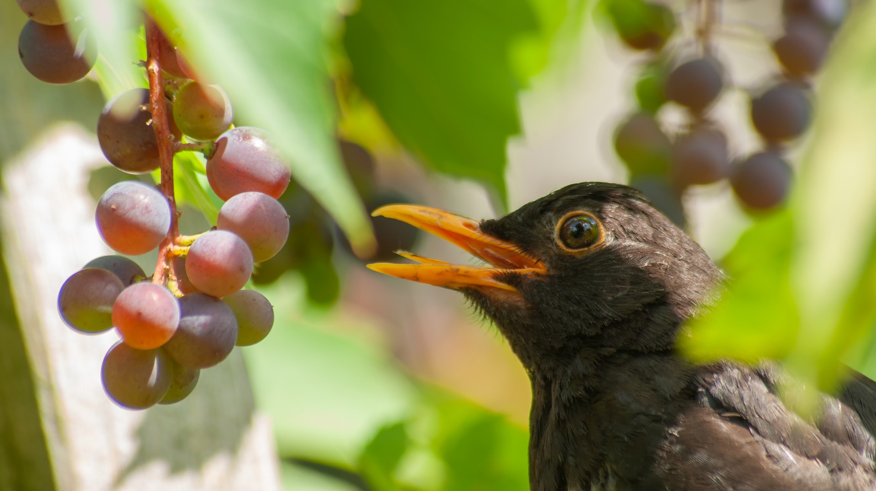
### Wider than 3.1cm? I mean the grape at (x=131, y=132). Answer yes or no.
No

